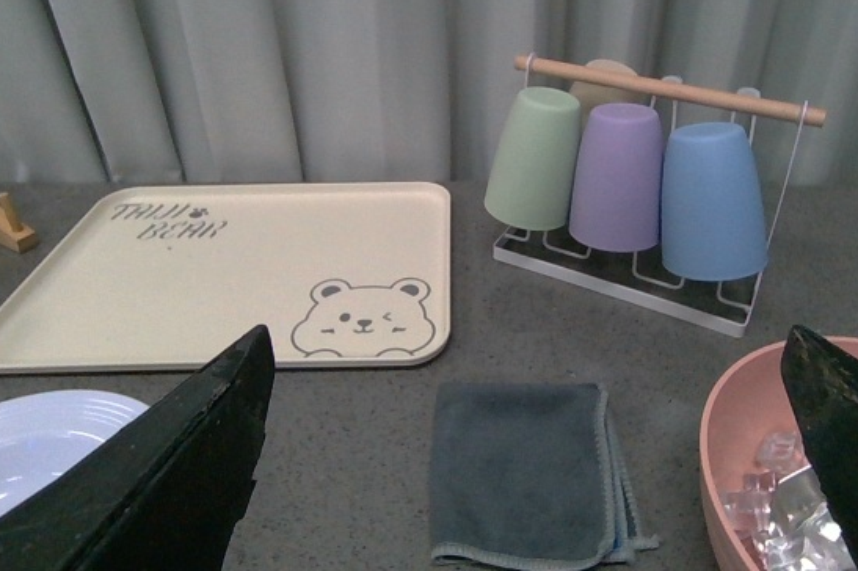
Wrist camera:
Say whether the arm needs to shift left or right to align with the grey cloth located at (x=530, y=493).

right

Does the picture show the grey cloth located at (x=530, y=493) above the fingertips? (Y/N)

N.

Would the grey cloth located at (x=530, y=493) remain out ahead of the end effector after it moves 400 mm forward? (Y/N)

N.

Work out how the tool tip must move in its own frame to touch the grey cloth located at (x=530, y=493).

32 mm right; 271 mm down; 162 mm forward.

